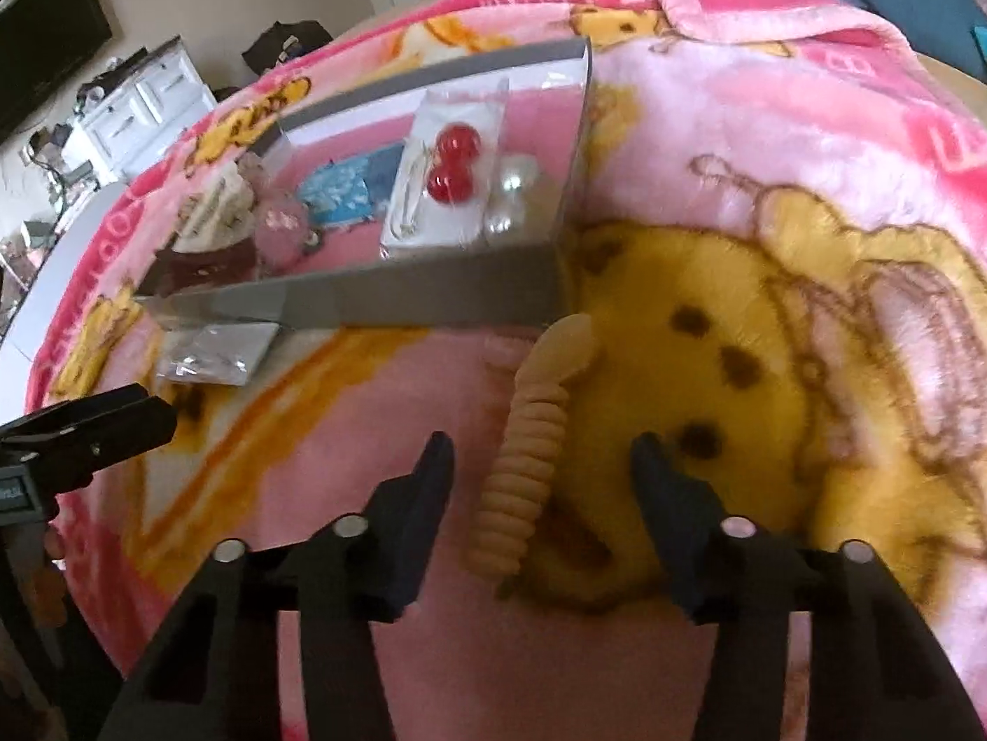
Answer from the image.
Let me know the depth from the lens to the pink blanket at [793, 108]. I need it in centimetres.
19.5 cm
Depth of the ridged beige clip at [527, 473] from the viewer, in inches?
4.4 in
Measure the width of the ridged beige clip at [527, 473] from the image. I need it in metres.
0.017 m
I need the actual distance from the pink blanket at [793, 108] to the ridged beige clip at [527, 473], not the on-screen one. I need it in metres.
0.243 m
